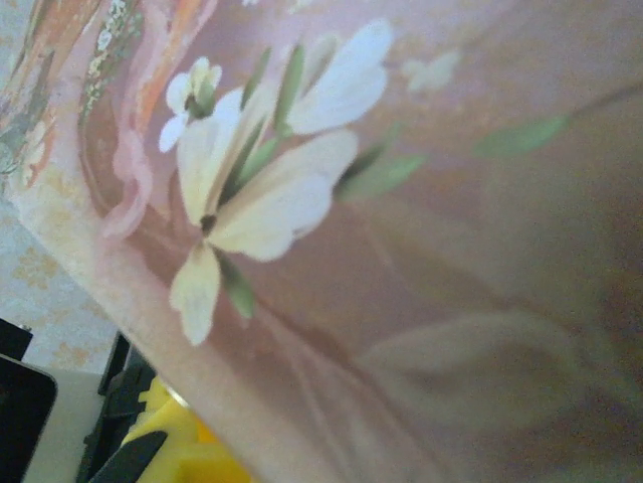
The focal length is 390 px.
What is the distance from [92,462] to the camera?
137 mm

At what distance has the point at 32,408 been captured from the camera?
13.0cm

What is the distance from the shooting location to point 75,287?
562mm

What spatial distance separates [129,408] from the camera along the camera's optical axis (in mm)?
144

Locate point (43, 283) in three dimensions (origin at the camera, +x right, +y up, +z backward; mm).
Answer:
(-389, -62, -536)

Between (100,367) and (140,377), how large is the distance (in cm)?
54.2

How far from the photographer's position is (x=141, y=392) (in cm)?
14.5

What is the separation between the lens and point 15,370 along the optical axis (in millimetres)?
129

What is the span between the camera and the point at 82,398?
0.498ft

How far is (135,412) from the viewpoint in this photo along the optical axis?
0.462 feet

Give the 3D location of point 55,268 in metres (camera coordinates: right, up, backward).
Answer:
(-0.376, -0.042, -0.543)

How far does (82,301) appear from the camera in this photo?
1.870ft

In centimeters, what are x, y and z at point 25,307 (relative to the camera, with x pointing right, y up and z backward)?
(-40.6, -9.3, -52.6)
